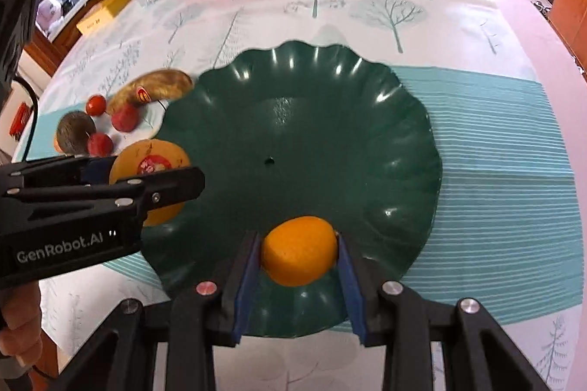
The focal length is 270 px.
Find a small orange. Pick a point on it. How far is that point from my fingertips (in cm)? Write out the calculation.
Where the fingertips would meet: at (300, 241), depth ≈ 12.9 cm
Small orange: at (300, 249), depth ≈ 10.8 cm
Ahead = object depth − fingertip depth = 10.8 − 12.9 = -2.1 cm
Right of the fingertips ≈ 0.0 cm
Down from the fingertips ≈ -0.3 cm
Distance = √(ahead² + right² + down²) = √((-2.1)² + 0.0² + (-0.3)²) = 2.1 cm
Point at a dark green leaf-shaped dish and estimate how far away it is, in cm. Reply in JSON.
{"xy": [296, 129], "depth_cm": 21.1}
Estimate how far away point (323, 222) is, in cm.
12.1
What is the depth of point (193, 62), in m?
0.301
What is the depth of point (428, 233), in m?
0.139
